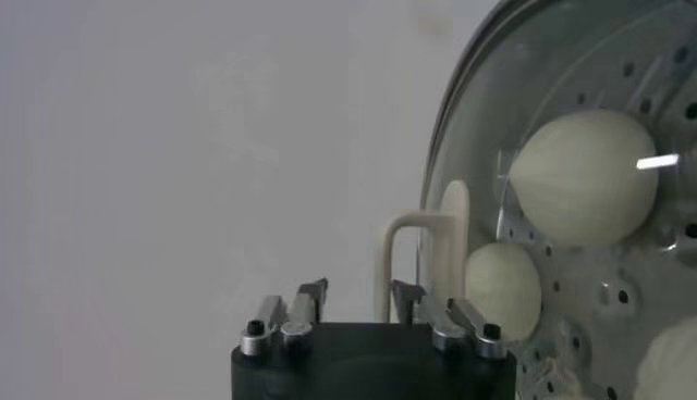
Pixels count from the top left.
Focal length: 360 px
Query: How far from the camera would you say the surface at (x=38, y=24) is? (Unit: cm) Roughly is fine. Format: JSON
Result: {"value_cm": 52}
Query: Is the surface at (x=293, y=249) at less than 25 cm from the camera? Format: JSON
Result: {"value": false}
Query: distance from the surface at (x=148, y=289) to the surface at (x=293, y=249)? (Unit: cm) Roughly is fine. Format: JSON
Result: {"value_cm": 22}
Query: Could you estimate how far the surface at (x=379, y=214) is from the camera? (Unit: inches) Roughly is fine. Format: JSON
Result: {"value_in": 21}
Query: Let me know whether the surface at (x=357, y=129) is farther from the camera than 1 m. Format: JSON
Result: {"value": false}
